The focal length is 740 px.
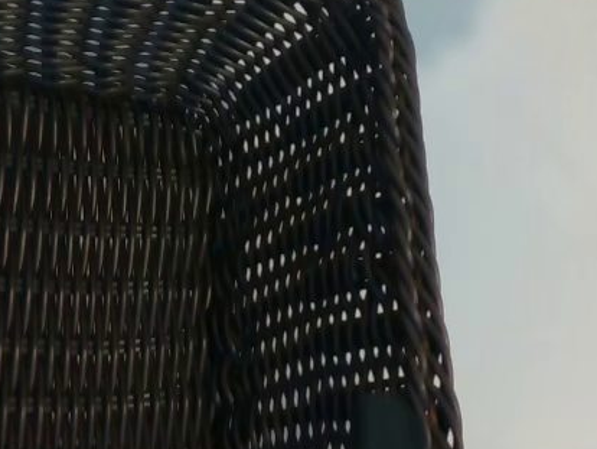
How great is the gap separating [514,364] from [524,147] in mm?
91

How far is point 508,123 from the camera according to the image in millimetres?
326

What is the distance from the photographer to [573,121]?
1.116ft

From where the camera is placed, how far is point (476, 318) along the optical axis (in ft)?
0.977

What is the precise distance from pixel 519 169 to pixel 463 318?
0.233 feet

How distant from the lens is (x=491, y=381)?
297 millimetres

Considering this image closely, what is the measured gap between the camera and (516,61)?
13.19 inches

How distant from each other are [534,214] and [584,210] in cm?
2.9

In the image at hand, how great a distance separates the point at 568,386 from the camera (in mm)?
312

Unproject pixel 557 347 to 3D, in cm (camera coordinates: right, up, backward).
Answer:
(10.4, -4.9, -31.3)

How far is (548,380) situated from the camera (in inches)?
12.14

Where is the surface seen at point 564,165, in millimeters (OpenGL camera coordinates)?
(115, 26, -333)

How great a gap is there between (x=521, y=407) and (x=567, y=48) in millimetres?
163

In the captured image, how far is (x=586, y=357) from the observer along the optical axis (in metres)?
0.320

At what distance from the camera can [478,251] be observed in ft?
1.000

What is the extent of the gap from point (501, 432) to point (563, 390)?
0.034 meters

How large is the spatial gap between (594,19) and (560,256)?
0.394 feet

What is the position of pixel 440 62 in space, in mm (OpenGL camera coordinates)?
(59, 68, -316)
